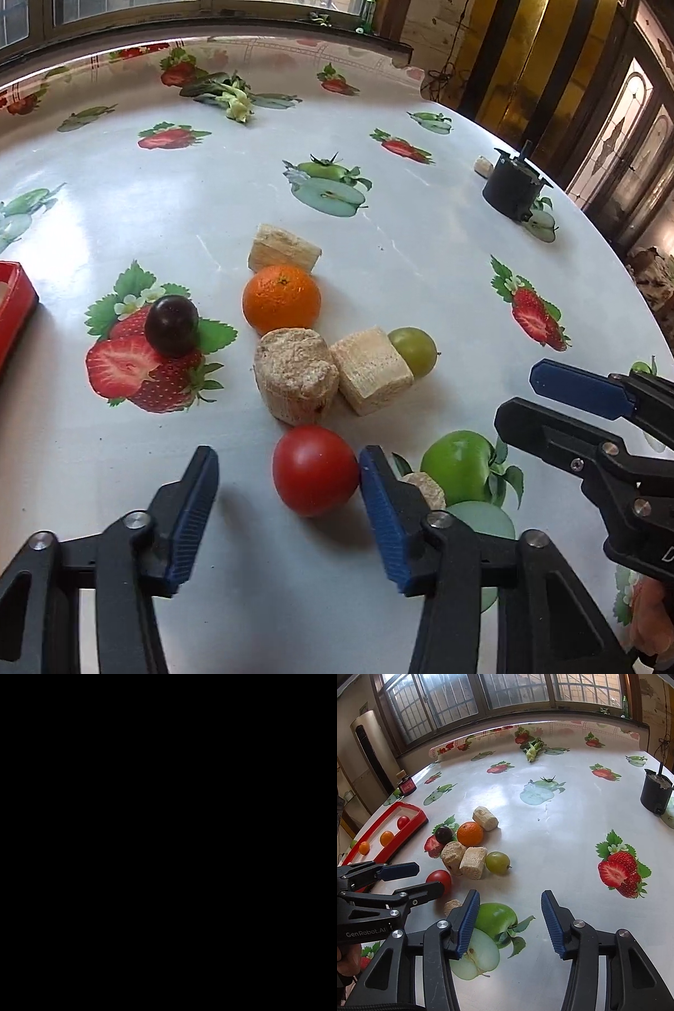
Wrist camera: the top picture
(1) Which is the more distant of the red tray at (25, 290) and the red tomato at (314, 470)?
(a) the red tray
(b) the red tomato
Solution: a
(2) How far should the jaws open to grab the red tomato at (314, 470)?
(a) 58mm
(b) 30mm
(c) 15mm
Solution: b
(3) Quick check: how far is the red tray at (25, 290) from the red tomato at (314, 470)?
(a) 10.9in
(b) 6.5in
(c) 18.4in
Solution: b
